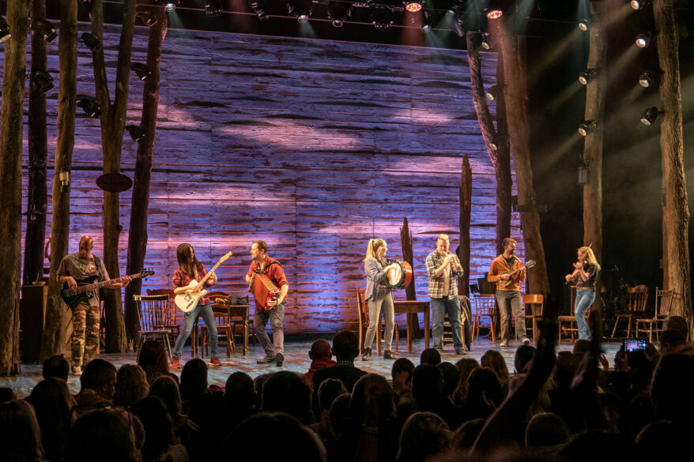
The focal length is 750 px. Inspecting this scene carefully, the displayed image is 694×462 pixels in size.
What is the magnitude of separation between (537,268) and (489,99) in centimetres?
344

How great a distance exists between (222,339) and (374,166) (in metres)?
4.25

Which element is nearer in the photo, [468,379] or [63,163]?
[468,379]

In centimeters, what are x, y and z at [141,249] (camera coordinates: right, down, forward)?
(-333, 29, 1218)

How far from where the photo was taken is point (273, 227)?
13708mm

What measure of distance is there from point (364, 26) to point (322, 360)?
9.96 m

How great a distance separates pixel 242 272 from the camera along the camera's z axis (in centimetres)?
1357

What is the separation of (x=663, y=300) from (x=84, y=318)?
29.0 feet

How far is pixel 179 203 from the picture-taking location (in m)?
13.3

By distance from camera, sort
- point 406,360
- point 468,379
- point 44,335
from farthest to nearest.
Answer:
1. point 44,335
2. point 406,360
3. point 468,379

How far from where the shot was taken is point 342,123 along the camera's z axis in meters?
14.1

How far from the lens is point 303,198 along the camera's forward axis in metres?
13.9

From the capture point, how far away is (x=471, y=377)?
3856 mm

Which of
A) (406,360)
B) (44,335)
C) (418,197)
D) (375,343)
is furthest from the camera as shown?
(418,197)

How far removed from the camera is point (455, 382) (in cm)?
446

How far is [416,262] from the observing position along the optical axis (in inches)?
565

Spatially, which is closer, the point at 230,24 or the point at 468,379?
the point at 468,379

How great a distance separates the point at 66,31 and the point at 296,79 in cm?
474

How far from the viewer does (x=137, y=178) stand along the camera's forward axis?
12.2m

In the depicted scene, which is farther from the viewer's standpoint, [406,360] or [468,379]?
[406,360]

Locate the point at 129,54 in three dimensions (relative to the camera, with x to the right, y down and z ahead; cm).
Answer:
(-343, -279, 1177)

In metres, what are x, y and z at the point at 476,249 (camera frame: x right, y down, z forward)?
(2.49, 0.36, 14.56)

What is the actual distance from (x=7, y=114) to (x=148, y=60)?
12.6ft
